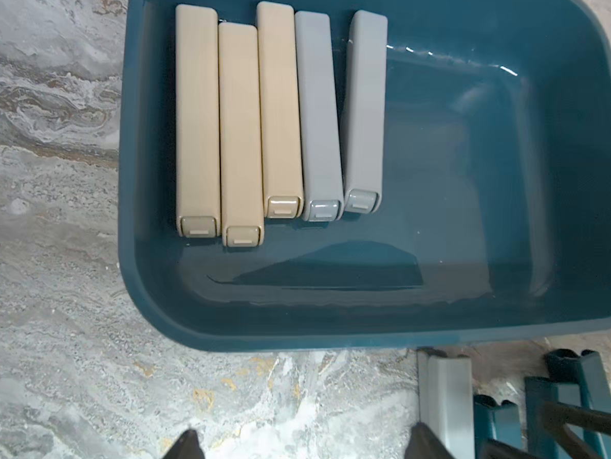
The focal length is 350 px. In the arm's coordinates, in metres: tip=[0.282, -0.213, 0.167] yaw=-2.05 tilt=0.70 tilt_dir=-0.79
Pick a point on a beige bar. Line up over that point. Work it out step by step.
Beige bar: pixel (240, 154)
Spot straight below the gripper: (251, 362)
Error right in the image ~ -0.015 m
Error up in the image ~ 0.124 m
Image right, in the arm's axes = (cos(yaw), sin(yaw)) = (cos(-2.05), sin(-2.05)) = (-0.461, -0.887)
Image up, in the arm's axes = (-sin(yaw), cos(yaw)) = (0.887, -0.461)
Move = error right * image right + error up * image up = -0.015 * (-0.461, -0.887) + 0.124 * (0.887, -0.461) = (0.117, -0.044) m
Target = tip + move = (0.282, -0.213) + (0.117, -0.044) = (0.399, -0.257) m
Length of the move = sqrt(0.117**2 + (-0.044)**2) = 0.125 m
Lined up to begin with (within 0.02 m)? 0.125 >= 0.02, so no
